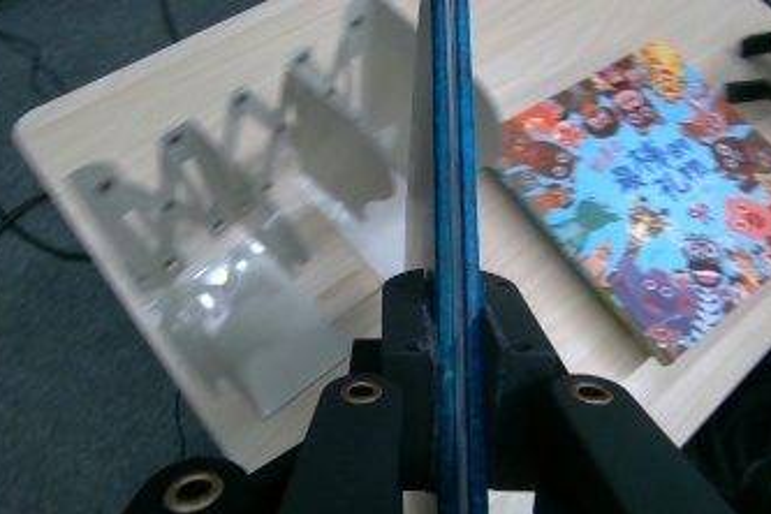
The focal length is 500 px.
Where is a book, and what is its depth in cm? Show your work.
Position in the image: (672, 202)
Edges: (572, 87), (753, 292)
Span in pixels = sqrt((753 - 572)^2 + (292 - 87)^2) = 273 px
True span ≈ 25.4 cm
Depth = focal length * true span / span in pixels = 500 * 25.4 / 273 = 46.5 cm
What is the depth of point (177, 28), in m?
1.333
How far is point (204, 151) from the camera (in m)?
0.324
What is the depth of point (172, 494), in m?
0.057
